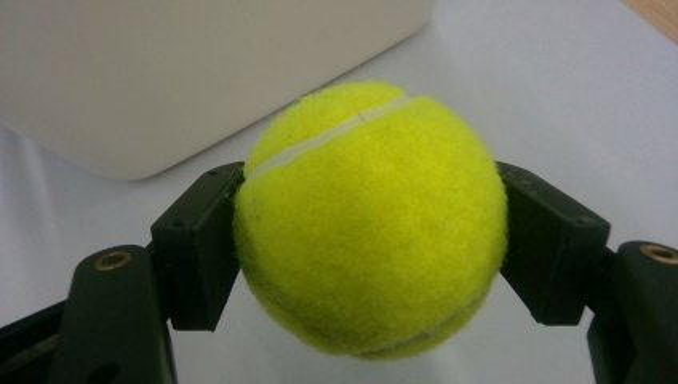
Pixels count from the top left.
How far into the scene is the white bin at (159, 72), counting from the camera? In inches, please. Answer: Approximately 5.5 inches.
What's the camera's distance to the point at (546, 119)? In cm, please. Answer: Estimated at 21.4 centimeters.
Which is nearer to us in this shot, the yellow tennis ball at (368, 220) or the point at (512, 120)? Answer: The yellow tennis ball at (368, 220) is closest.
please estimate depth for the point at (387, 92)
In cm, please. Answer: 8.3 centimeters.
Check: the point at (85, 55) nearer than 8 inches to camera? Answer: Yes
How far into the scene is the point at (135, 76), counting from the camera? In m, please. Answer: 0.135 meters.
